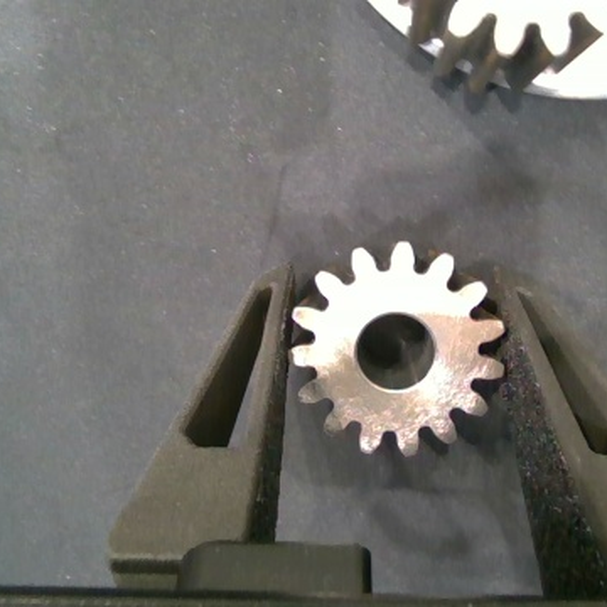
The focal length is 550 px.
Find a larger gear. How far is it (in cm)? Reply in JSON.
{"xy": [395, 356], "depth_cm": 12.8}
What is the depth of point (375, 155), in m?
0.13
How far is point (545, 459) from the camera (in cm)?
8.6
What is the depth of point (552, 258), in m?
0.13
